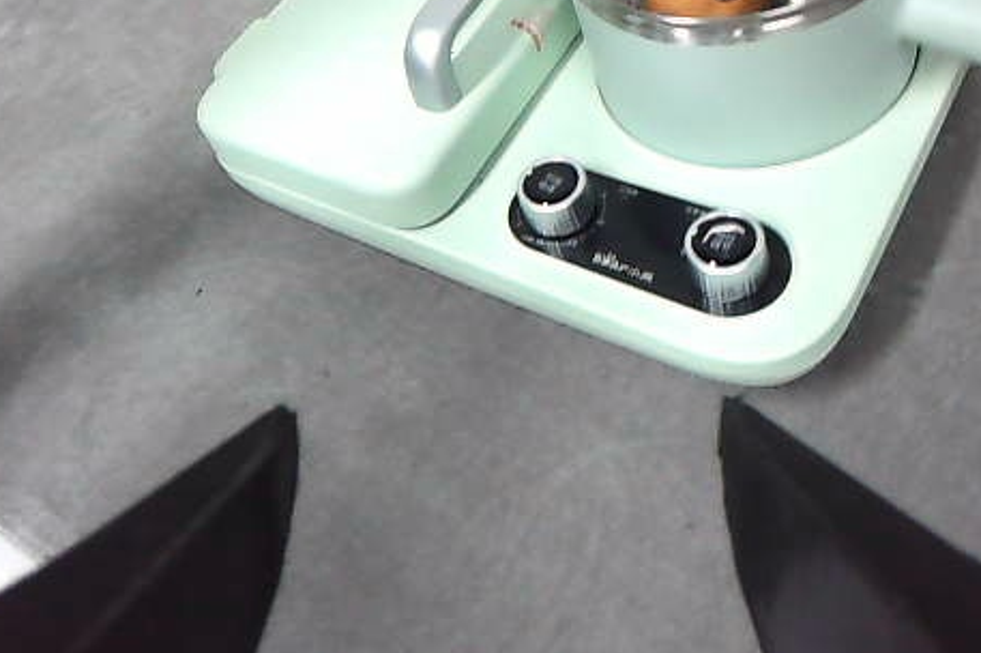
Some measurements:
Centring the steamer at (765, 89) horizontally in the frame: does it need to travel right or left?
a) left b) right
a
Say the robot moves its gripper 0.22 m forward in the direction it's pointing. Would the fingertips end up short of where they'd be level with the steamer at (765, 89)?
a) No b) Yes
b
